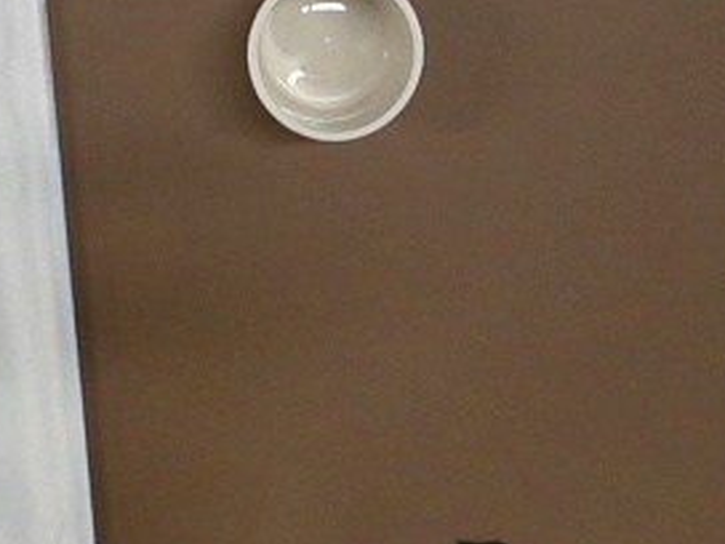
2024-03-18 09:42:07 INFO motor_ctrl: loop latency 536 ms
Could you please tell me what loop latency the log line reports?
The log line reports a loop latency of 536 ms.
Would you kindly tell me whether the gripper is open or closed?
I'm afraid that can't be told from this photo, as the gripper's fingers aren't clearly in view.
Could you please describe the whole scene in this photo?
A round, glossy, off-white container, like a cup or bowl, is seen from above at the top of the photo, partly cut off by the edge. It sits on a plain brown surface that is otherwise mostly bare. A pale whitish strip runs down the left side, and a small dark shape just shows at the bottom edge.
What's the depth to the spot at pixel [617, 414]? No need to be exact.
0.72 meters
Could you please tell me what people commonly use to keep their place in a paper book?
A bookmark.
